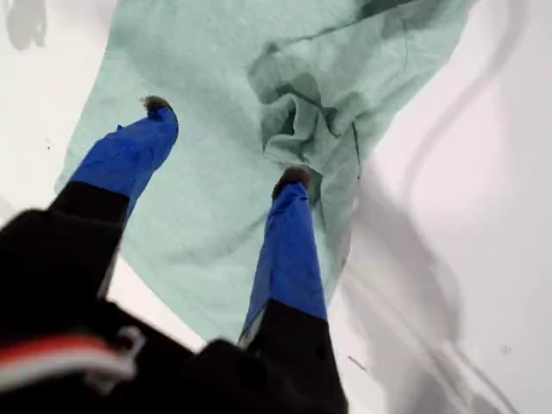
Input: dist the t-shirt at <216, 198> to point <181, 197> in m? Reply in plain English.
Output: Somewhere around 0.034 m.
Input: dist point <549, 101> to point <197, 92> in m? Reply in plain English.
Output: Somewhere around 0.216 m.
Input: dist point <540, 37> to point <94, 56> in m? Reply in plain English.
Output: Somewhere around 0.312 m.
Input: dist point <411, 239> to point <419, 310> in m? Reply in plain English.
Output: Somewhere around 0.051 m.
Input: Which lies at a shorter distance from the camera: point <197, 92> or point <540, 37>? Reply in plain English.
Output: Point <540, 37> is closer to the camera.
